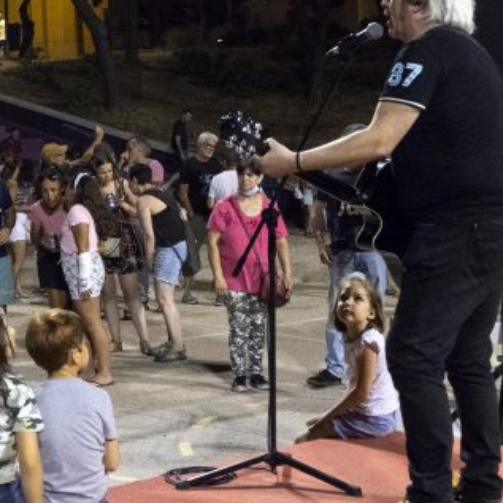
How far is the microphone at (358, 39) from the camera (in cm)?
548.8
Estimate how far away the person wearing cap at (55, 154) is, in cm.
1445.3
